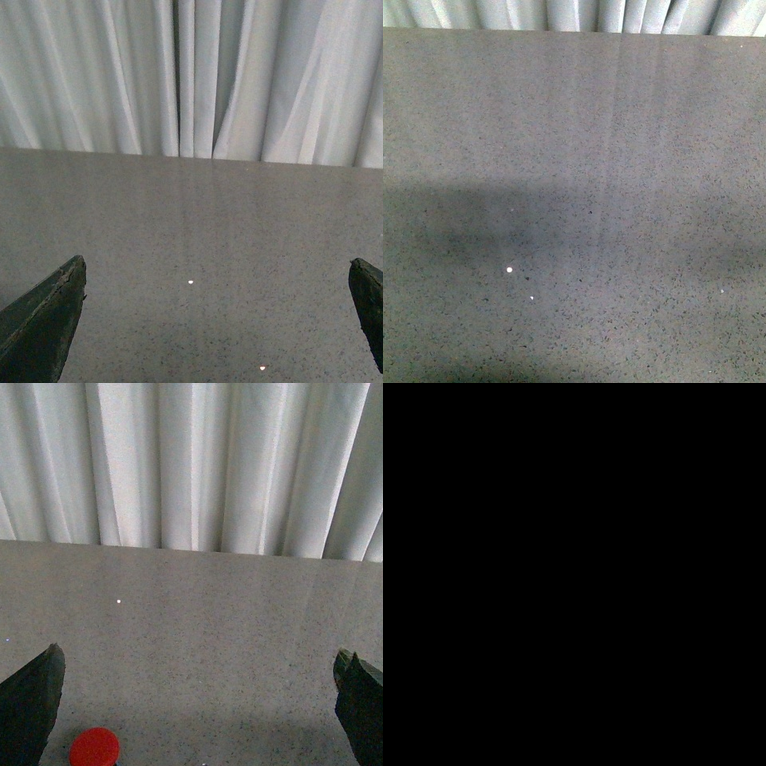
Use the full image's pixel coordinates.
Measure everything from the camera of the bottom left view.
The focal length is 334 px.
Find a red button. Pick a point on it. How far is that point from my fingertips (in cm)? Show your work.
Where the fingertips would meet: at (195, 657), depth ≈ 10.2 cm
Red button: at (94, 753), depth ≈ 25.1 cm
Forward = object depth - fingertip depth = 25.1 - 10.2 = 14.9 cm
Right of the fingertips ≈ -6.3 cm
Down from the fingertips ≈ 10.4 cm
Straight-line distance = √(forward² + right² + down²) = √(14.9² + (-6.3)² + 10.4²) = 19.2 cm
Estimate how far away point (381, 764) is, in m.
0.08
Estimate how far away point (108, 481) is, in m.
0.63
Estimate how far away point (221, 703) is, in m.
0.38
